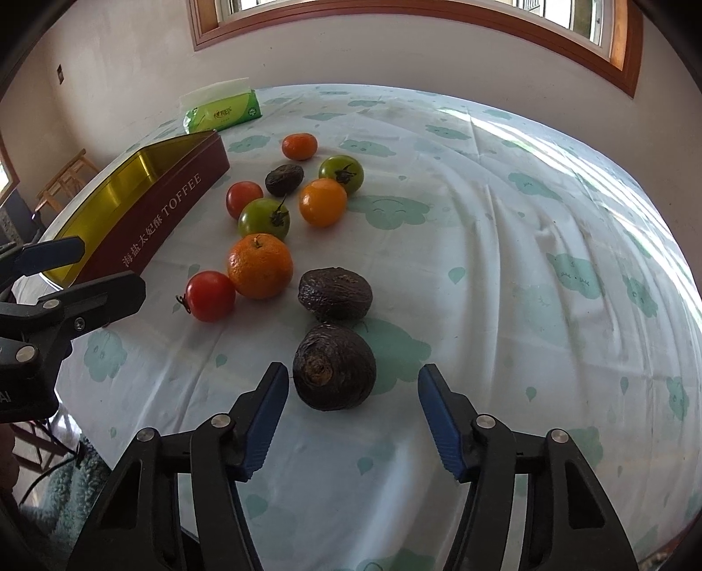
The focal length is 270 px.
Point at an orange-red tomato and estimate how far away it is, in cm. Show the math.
Position in the image: (323, 199)
Opposite edges: (299, 202), (346, 202)
Span in the image = 346 − 299 = 47 px
True span ≈ 3.3 cm
Distance = focal length × true span ÷ span in the image = 270 × 3.3 ÷ 47 = 19.0 cm
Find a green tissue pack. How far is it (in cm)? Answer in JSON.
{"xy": [220, 106], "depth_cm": 32.9}
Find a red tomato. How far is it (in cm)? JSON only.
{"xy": [245, 191], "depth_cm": 19.2}
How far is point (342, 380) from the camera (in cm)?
11.1
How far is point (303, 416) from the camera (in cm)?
12.4
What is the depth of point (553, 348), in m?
0.134
